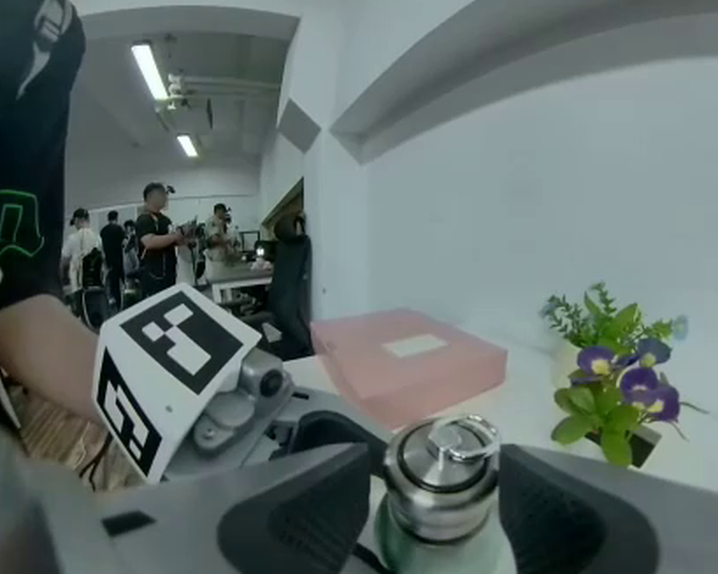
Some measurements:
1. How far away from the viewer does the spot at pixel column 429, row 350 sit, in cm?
37.4
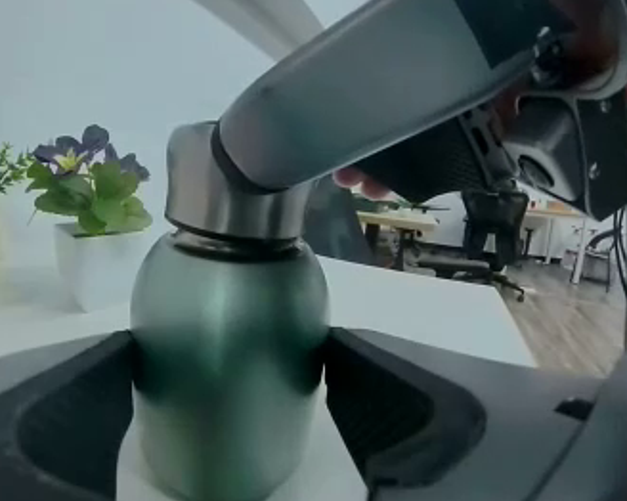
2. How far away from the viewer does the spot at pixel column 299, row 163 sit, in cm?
6.1
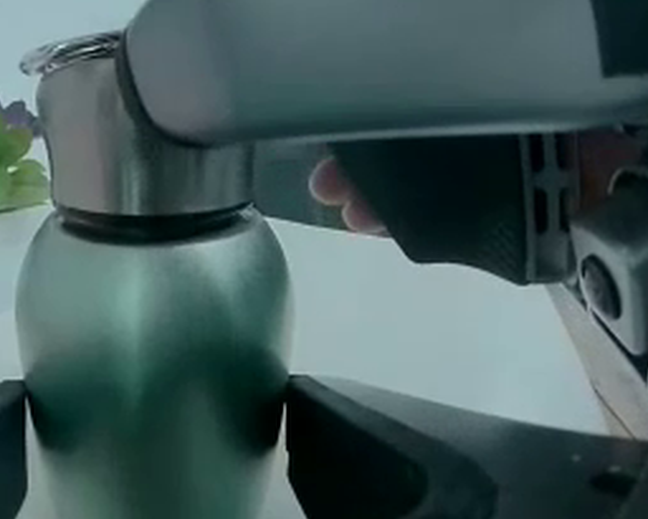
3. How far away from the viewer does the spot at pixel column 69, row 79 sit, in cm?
5.0
